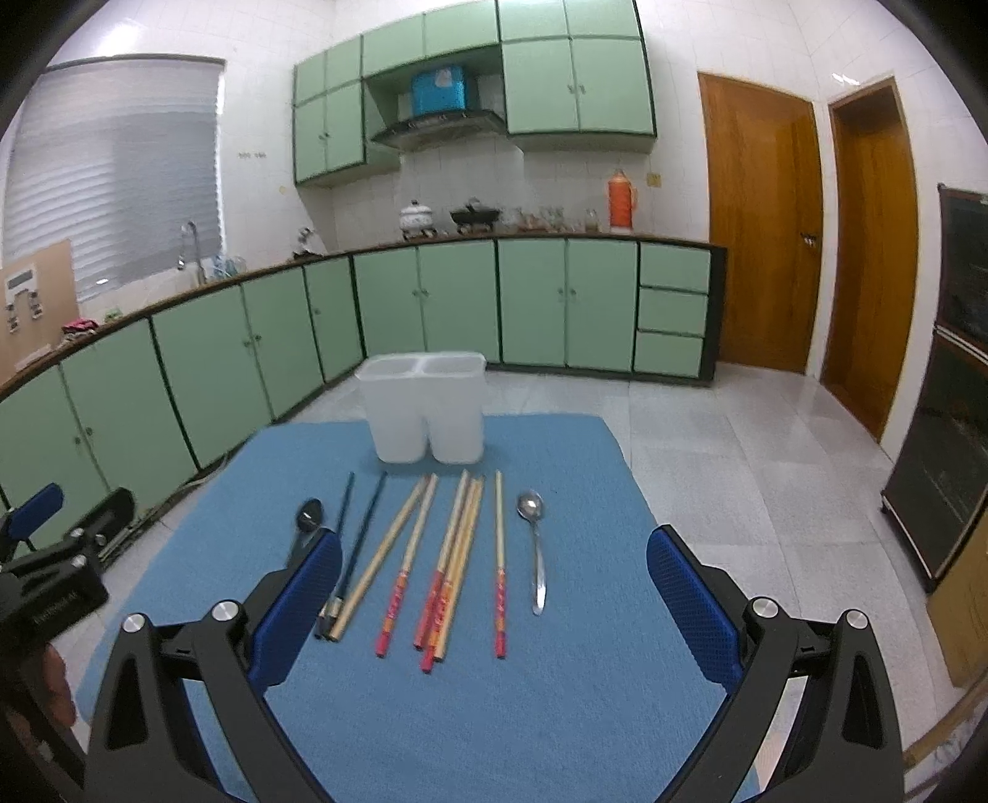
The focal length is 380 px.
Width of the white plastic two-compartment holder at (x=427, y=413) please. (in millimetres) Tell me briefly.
147 millimeters, roughly.
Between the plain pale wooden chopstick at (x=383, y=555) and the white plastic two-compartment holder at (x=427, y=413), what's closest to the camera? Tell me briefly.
Should be the plain pale wooden chopstick.
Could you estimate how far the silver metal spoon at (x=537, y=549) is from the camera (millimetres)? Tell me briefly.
341 millimeters or so.
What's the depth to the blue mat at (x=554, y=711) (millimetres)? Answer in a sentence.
That's 199 millimeters.
